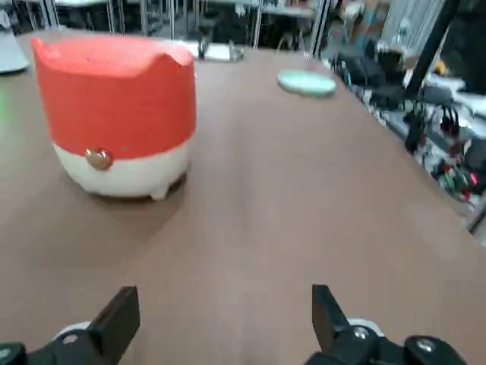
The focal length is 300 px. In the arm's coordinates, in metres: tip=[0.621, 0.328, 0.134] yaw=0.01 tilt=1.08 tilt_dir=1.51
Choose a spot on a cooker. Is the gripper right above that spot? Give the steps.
Cooker: at (115, 115)
Going straight down, the gripper lands: below the image
Offset right in the image: about -0.124 m
Offset up in the image: about 0.192 m
Image right, in the arm's axes = (cos(yaw), sin(yaw)) = (cos(0.01), sin(0.01)) = (1.000, 0.010)
Image up, in the arm's axes = (-sin(yaw), cos(yaw)) = (-0.010, 1.000)
Move = offset right * image right + offset up * image up = -0.124 * (1.000, 0.010) + 0.192 * (-0.010, 1.000) = (-0.126, 0.191) m
Goal = tip + move = (0.621, 0.328) + (-0.126, 0.191) = (0.495, 0.519) m
Distance to move = sqrt((-0.126)^2 + 0.191^2) = 0.229 m
Lined up (within 0.02 m)? 0.229 >= 0.02, so no
